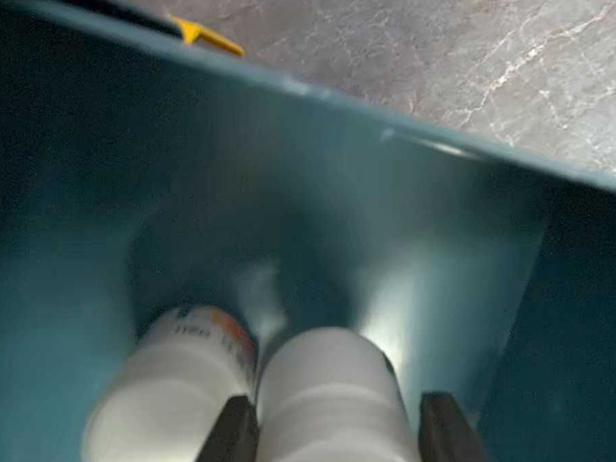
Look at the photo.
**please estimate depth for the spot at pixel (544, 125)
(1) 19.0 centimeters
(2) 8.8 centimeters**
1

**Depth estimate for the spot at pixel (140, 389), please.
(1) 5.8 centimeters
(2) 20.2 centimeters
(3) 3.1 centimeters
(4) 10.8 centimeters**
4

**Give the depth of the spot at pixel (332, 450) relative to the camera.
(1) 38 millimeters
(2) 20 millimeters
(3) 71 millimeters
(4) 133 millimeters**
3

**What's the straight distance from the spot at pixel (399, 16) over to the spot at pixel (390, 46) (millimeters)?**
12 millimeters.

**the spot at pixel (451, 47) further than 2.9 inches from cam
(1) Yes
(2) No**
1

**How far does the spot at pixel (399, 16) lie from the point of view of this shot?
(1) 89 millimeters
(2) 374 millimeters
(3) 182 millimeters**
3

